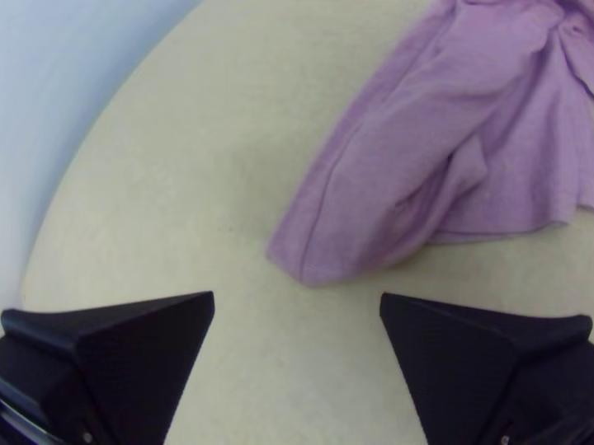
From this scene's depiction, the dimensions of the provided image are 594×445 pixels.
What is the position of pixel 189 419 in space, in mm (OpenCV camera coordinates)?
(-82, 149, 166)

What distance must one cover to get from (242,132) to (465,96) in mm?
143

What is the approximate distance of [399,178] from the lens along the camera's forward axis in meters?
0.11

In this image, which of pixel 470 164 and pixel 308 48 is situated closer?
pixel 470 164

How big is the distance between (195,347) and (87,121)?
0.36 m

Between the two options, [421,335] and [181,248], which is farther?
[181,248]

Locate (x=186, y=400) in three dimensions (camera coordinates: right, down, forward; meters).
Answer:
(-0.082, 0.131, 0.169)

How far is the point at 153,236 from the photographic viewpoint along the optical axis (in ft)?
0.66

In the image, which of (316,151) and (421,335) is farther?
(316,151)

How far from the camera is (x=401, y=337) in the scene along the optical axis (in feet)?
0.29

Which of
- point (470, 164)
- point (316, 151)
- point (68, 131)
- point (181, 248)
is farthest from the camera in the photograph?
point (68, 131)

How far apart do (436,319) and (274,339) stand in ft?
0.36

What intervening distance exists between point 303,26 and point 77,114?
302mm

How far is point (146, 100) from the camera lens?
23.8cm

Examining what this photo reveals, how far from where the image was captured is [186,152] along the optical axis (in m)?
0.20

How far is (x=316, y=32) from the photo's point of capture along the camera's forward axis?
18.6 cm

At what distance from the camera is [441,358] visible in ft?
0.21

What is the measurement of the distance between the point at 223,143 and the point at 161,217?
0.07 m

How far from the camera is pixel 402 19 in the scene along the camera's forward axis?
0.542 feet

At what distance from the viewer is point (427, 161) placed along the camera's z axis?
0.11 meters

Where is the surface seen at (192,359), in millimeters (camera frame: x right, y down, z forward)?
(-35, 47, 84)

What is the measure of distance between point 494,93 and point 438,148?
0.06 meters

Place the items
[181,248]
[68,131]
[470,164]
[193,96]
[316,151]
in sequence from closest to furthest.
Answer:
1. [470,164]
2. [316,151]
3. [181,248]
4. [193,96]
5. [68,131]
